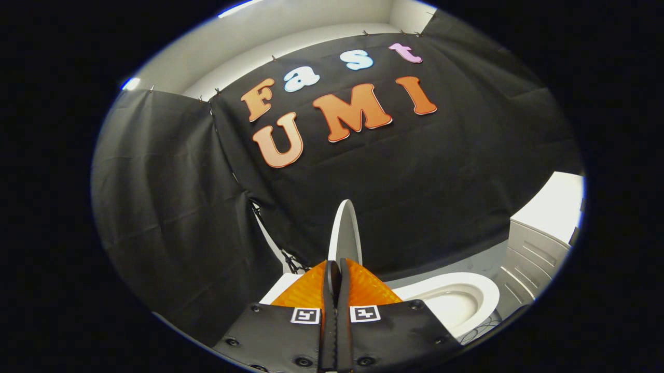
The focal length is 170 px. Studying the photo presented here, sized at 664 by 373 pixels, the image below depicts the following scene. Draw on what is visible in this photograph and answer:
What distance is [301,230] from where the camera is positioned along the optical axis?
47.70 inches

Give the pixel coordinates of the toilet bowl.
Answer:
(456, 300)

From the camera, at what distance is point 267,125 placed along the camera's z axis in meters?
0.973

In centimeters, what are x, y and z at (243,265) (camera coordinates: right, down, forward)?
(-56.6, 50.1, 82.9)

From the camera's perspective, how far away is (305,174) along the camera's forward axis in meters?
1.017

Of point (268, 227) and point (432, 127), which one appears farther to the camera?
point (268, 227)

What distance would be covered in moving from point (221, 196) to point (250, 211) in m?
0.261

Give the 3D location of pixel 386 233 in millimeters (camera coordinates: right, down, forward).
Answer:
(312, 292, 1024)

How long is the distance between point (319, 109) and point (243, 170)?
724 mm

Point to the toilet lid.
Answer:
(346, 235)

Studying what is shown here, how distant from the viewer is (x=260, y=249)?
1034mm

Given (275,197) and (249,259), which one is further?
(275,197)

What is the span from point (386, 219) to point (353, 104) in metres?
0.814

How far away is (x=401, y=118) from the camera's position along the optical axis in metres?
0.839

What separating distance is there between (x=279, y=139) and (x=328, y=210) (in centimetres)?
60.4

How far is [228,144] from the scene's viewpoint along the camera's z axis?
104.8 cm

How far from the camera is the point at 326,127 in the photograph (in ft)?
2.983

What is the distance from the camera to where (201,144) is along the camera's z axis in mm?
863
